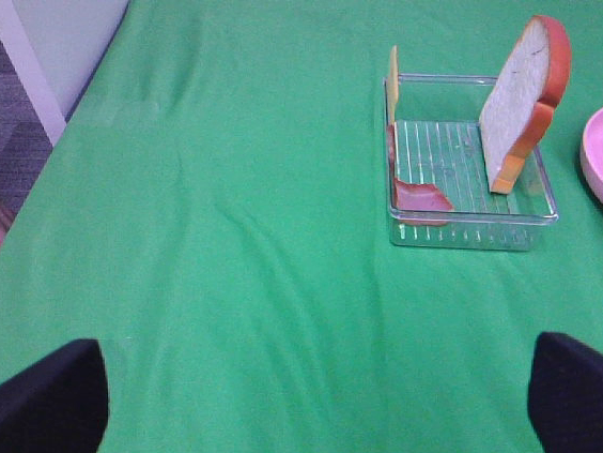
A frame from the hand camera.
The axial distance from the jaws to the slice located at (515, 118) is 36.1 cm.
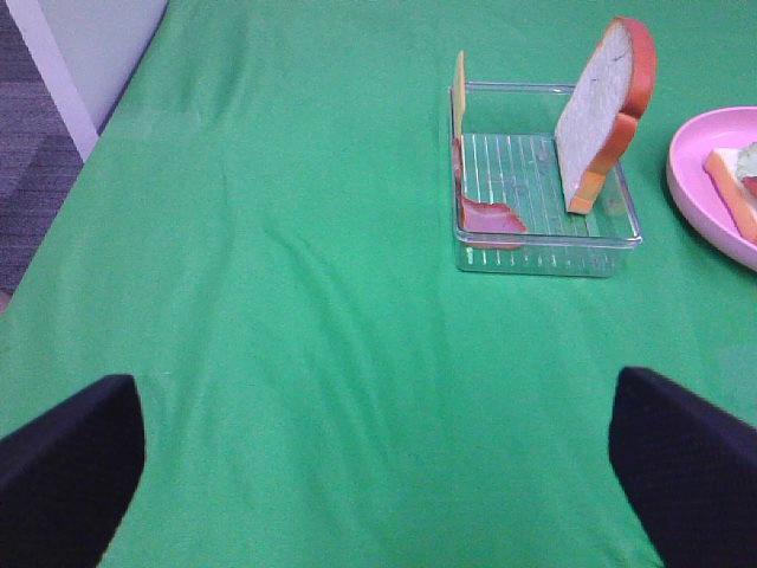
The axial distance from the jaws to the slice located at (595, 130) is 36.2 cm.
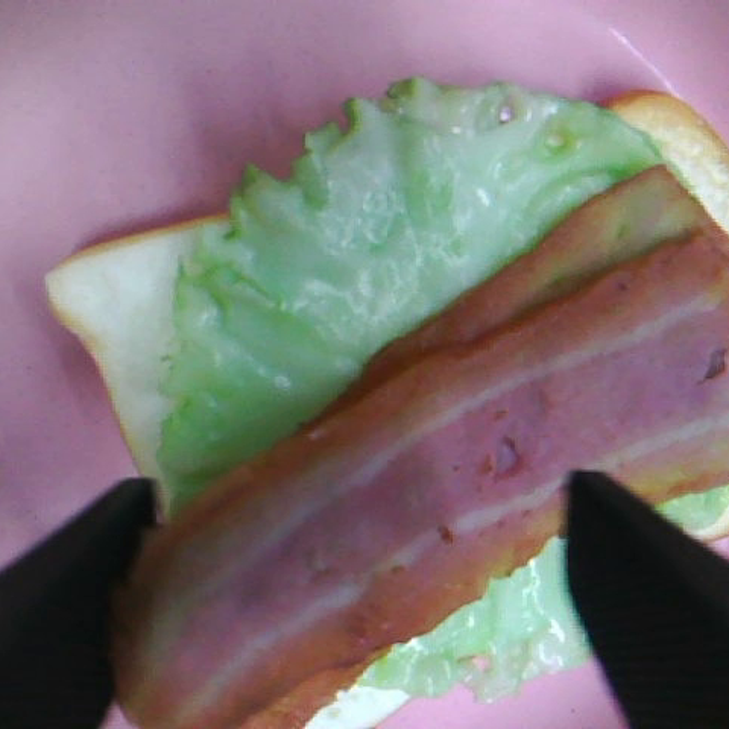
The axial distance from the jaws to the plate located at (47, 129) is 3.6 cm.
